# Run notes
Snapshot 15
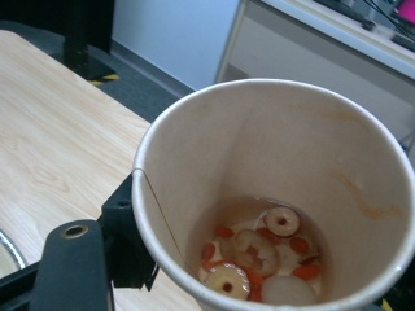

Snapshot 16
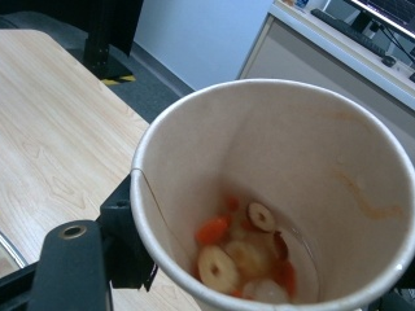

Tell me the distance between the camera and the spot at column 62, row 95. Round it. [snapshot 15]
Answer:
Roughly 20 inches.
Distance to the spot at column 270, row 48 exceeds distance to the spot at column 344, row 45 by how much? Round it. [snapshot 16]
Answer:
Roughly 8 inches.
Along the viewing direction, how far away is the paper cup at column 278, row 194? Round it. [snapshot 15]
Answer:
5 inches, roughly.
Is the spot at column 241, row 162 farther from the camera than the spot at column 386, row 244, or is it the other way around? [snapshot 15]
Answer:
The spot at column 241, row 162 is further away.
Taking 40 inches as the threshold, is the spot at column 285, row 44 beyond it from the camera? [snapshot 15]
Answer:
Yes.
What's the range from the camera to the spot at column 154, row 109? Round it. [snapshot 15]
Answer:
That's 62 inches.
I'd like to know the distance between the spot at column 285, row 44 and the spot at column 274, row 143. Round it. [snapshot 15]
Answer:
Somewhere around 53 inches.
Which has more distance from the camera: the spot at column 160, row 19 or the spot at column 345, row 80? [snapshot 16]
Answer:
Looks like the spot at column 160, row 19.
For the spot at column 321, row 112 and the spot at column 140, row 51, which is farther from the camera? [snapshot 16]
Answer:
The more distant is the spot at column 140, row 51.
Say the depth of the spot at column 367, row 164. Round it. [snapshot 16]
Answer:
3 inches, roughly.
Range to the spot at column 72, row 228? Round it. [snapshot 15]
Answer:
Estimated at 3 inches.
